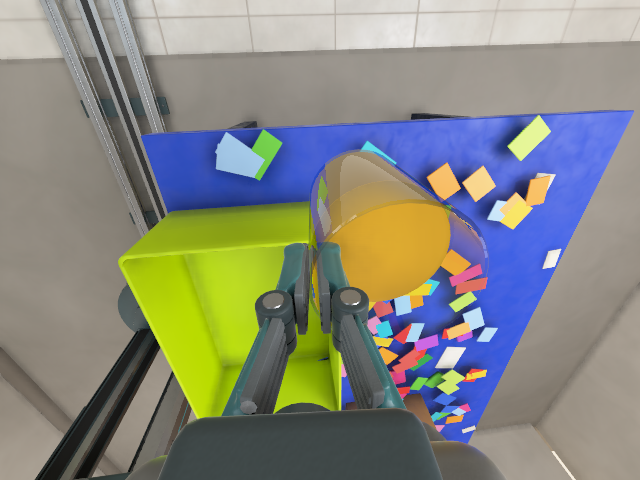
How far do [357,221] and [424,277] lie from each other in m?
0.064

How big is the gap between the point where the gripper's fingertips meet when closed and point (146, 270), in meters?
0.329

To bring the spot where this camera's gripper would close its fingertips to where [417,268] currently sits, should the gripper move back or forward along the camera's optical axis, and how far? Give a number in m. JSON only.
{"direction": "forward", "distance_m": 0.032}

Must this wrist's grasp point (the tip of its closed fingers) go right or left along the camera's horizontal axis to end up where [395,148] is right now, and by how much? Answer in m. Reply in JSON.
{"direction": "right", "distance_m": 0.131}

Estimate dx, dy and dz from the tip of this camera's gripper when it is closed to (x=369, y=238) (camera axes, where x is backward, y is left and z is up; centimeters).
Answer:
(-2.0, -3.4, 2.0)

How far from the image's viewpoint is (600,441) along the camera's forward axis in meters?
2.052

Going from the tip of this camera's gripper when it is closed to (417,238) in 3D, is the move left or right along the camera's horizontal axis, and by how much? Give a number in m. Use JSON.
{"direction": "right", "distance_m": 0.064}

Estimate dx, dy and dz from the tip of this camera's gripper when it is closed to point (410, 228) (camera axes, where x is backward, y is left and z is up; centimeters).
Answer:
(-1.7, -5.8, 2.6)

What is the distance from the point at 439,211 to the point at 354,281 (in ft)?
0.225

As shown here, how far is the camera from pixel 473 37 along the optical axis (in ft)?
3.145

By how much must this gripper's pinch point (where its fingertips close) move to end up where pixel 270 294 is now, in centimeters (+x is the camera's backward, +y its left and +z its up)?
(3.3, 1.6, -0.3)

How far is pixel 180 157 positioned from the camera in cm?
39.7

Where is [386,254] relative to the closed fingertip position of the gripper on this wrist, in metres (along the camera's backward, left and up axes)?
(-0.026, -0.046, 0.009)

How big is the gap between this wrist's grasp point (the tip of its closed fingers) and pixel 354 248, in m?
0.037

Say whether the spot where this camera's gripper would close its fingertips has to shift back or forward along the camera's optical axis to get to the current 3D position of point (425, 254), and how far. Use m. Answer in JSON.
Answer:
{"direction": "forward", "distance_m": 0.027}

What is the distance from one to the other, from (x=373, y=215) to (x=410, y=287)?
6.3 cm

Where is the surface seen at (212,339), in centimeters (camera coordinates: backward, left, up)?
(-57.6, 24.6, -22.8)

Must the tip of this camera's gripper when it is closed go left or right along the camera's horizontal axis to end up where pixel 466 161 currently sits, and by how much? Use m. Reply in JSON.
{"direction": "right", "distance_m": 0.264}

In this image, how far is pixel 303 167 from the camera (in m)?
0.424

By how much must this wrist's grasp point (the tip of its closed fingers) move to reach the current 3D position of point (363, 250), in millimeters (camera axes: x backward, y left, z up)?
(-24, -31, 12)
